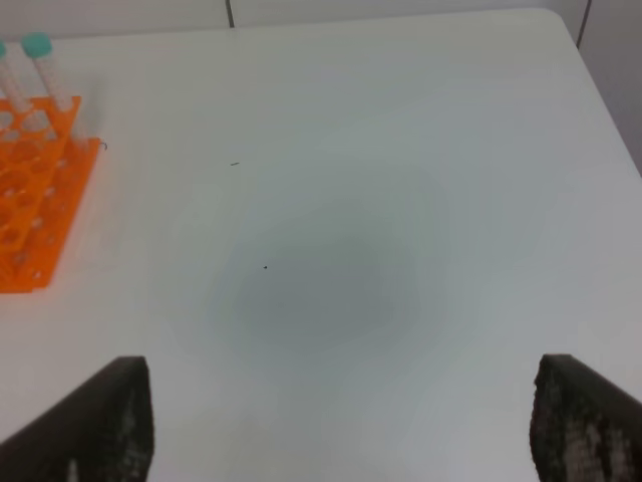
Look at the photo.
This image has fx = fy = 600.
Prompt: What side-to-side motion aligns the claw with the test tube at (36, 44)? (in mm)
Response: left: 216 mm

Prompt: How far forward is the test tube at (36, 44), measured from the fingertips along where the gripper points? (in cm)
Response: around 38.6 cm

